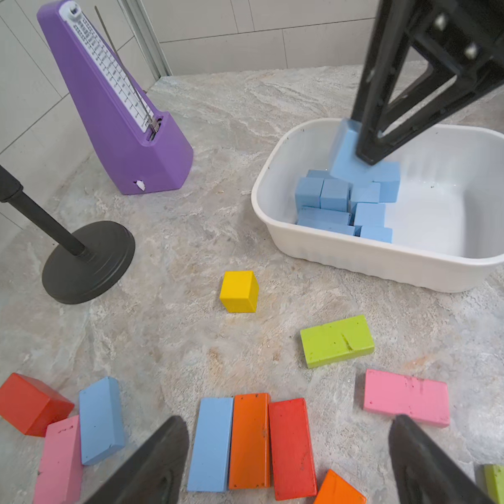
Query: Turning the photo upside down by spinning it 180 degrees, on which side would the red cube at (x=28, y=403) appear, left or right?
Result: right
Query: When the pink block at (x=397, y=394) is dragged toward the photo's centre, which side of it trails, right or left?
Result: right
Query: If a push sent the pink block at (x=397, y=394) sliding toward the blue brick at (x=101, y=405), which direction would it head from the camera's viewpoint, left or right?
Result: left
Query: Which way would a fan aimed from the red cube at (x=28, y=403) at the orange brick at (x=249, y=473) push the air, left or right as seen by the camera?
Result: right
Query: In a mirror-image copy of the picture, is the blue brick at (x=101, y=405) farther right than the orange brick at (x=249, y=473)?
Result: yes
